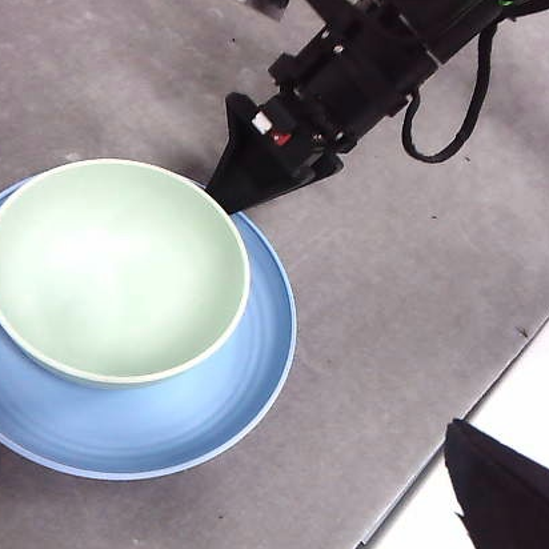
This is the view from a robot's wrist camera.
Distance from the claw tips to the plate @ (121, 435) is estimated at 0.212 m.
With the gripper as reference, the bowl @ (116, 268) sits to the left.
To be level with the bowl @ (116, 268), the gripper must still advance 0.251 m.
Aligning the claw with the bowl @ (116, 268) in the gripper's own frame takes 0.068 m left and 0.044 m down.
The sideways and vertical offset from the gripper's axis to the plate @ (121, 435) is 0.056 m left and 0.112 m down.
